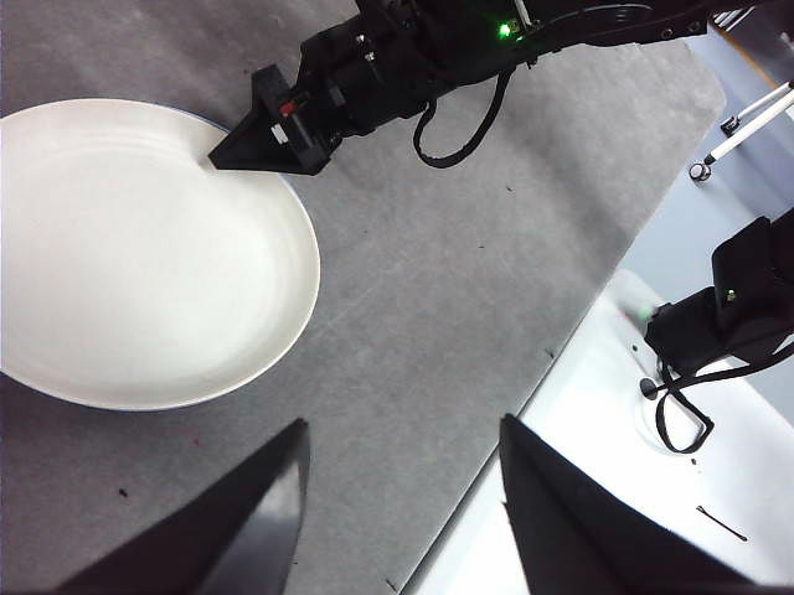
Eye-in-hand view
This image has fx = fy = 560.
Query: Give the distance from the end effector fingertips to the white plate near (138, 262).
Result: About 10.3 in.
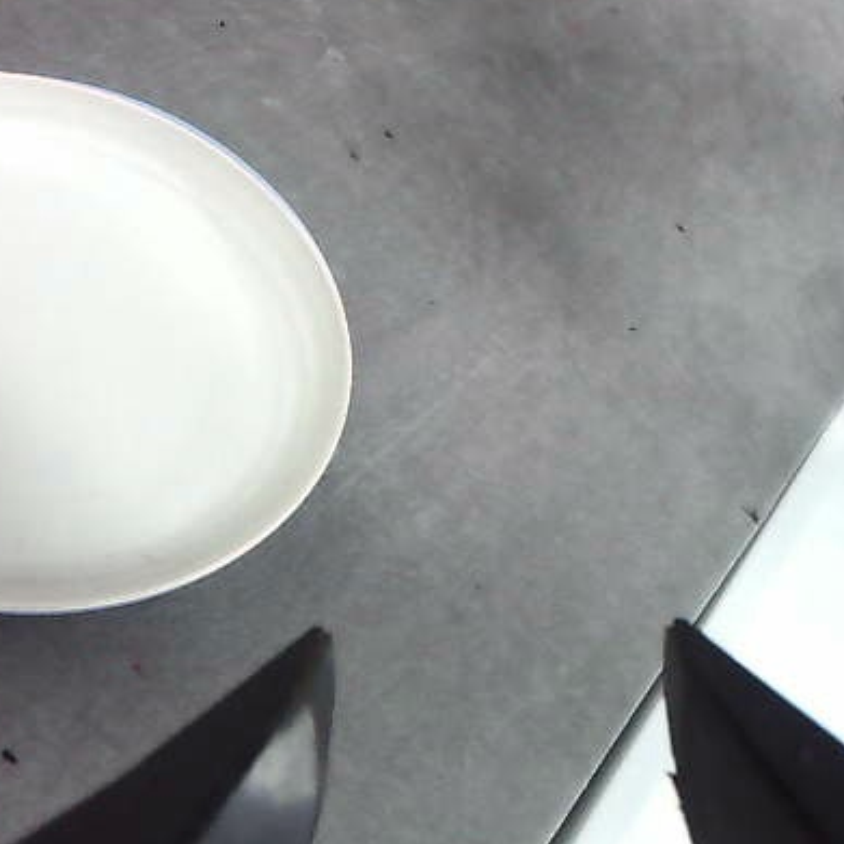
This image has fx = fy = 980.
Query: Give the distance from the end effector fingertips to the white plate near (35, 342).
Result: About 10.8 in.
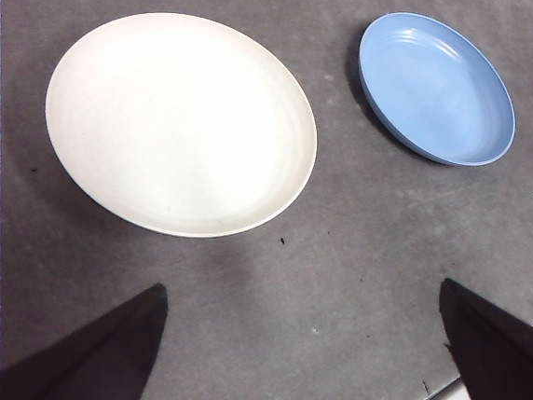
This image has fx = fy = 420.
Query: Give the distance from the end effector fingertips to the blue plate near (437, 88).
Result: About 16.7 in.
